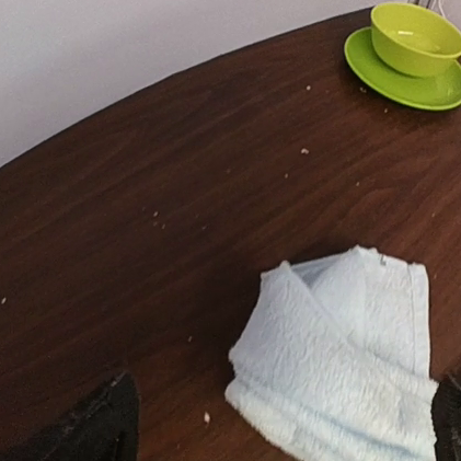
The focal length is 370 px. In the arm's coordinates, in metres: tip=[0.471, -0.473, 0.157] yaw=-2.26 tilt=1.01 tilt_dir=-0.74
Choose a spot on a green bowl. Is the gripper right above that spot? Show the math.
Green bowl: pixel (422, 55)
Going straight down, the gripper lands at: (270, 411)
Error right in the image ≈ 0.143 m
Error up in the image ≈ 0.309 m
Image right, in the arm's axes = (cos(yaw), sin(yaw)) = (cos(-2.26), sin(-2.26)) = (-0.636, -0.772)
Image up, in the arm's axes = (-sin(yaw), cos(yaw)) = (0.772, -0.636)
Move = error right × image right + error up × image up = 0.143 × (-0.636, -0.772) + 0.309 × (0.772, -0.636) = (0.148, -0.307) m
Goal = tip + move = (0.471, -0.473) + (0.148, -0.307) = (0.619, -0.780) m
Length of the move = √(0.148² + (-0.307)²) = 0.341 m
Lined up (within 0.02 m)? 0.341 ≥ 0.02, so no
